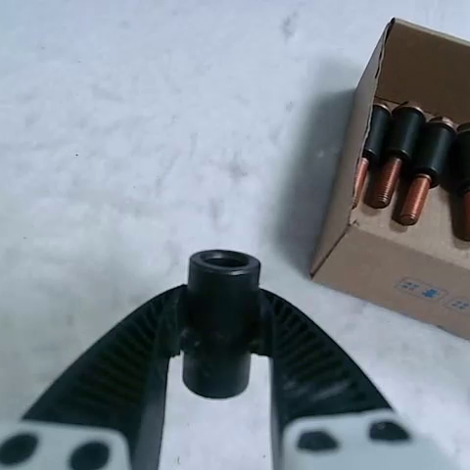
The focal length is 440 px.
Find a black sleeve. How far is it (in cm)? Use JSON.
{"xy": [220, 313], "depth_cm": 12.2}
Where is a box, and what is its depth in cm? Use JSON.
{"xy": [412, 269], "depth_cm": 17.8}
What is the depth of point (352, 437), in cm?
7.6
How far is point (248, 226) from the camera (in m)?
0.22
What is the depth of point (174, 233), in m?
0.22
